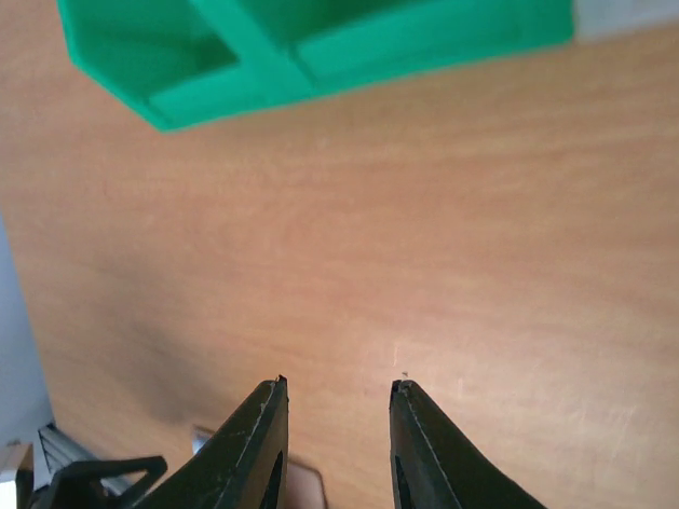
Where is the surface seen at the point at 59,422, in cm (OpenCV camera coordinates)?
(-44.3, 26.6, 66.3)

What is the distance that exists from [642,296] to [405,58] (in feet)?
0.45

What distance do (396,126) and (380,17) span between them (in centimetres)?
6.3

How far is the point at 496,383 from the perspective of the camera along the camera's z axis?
0.22 m

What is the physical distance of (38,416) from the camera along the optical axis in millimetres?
713

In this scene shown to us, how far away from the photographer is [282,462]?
0.09 m

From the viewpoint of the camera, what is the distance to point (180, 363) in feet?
1.30

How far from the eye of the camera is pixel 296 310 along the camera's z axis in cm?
28.9

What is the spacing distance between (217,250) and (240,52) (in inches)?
6.69

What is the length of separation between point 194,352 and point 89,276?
18.6 cm

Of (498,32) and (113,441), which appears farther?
(113,441)

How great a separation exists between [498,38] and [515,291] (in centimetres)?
11.1

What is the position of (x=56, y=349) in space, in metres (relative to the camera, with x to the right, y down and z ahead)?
(-0.398, 0.134, 0.589)

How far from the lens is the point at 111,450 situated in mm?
560

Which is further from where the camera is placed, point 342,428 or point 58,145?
point 58,145

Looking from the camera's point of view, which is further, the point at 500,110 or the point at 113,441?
the point at 113,441

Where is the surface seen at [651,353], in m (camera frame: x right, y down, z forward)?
(0.129, 0.041, 0.175)

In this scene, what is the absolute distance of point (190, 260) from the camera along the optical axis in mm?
347

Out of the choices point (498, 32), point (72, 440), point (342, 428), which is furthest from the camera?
point (72, 440)

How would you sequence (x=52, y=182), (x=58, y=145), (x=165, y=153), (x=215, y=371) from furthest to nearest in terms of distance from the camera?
(x=52, y=182) → (x=58, y=145) → (x=215, y=371) → (x=165, y=153)

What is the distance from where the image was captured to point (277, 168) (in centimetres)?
26.7

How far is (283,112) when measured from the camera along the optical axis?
25.4 centimetres

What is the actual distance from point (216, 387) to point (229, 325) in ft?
0.24
